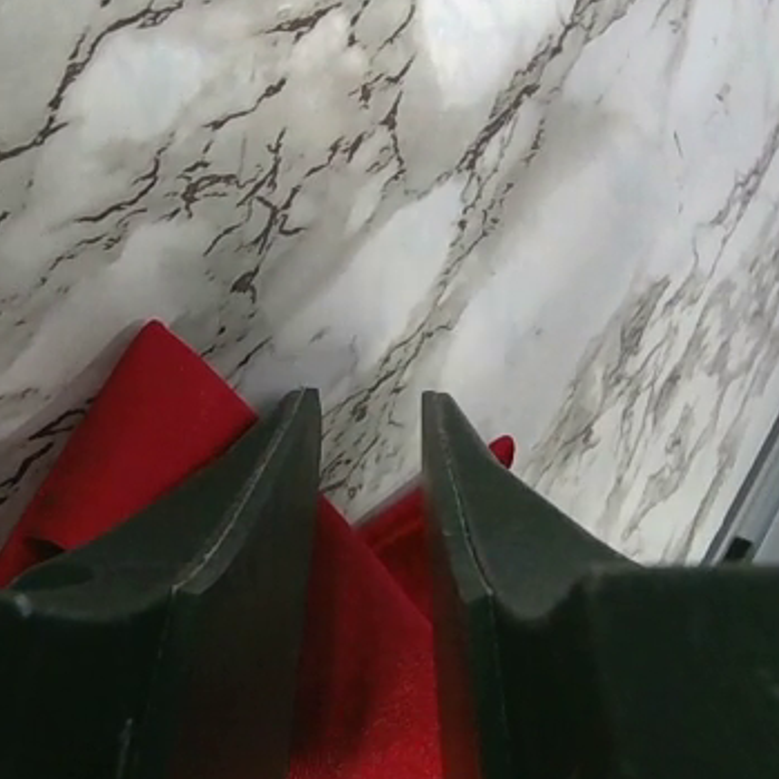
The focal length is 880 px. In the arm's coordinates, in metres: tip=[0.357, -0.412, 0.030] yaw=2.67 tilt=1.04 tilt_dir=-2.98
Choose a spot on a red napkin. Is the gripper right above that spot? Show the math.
Red napkin: at (364, 768)
Spot straight below the gripper: (314, 394)
Offset right in the image ≈ -0.020 m (measured in the arm's xy plane; from this camera angle, the point appears right of the landing spot)
Offset up in the image ≈ -0.054 m
Image right, in the arm's axes = (cos(yaw), sin(yaw)) = (cos(2.67), sin(2.67)) = (-0.891, 0.454)
Image up, in the arm's axes = (-sin(yaw), cos(yaw)) = (-0.454, -0.891)
Move = offset right × image right + offset up × image up = -0.020 × (-0.891, 0.454) + (-0.054) × (-0.454, -0.891) = (0.042, 0.039) m
New position = tip + move = (0.357, -0.412) + (0.042, 0.039) = (0.399, -0.373) m
Distance to move = √(0.042² + 0.039²) = 0.057 m
Lined up (within 0.02 m)? 0.057 ≥ 0.02, so no
